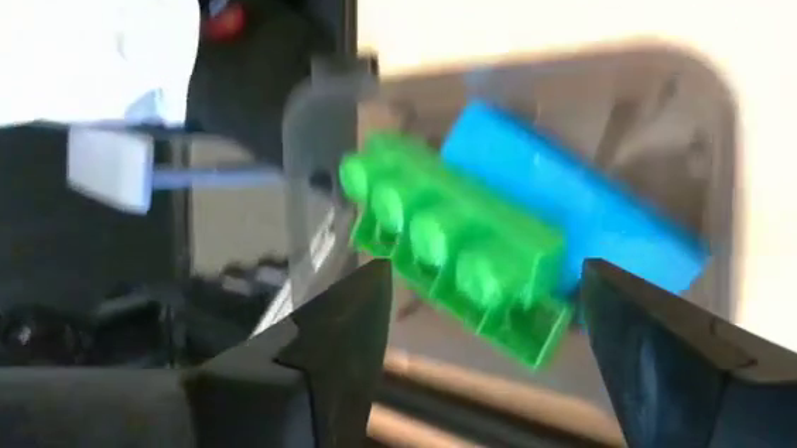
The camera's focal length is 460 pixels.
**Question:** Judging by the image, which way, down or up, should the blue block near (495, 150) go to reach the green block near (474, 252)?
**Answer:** down

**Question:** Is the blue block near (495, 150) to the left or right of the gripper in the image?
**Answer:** right

